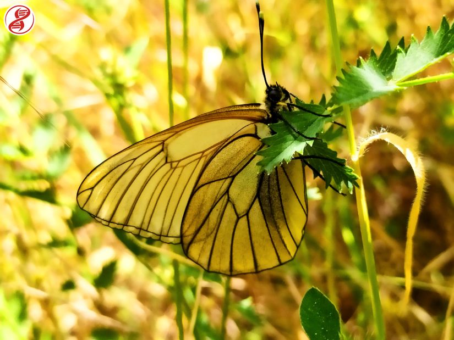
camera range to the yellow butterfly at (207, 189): 10.8 cm
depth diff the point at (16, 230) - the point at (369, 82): 5.7 cm
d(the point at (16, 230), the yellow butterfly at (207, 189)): 4.6 cm
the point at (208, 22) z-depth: 15.0 cm
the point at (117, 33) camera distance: 15.7 cm
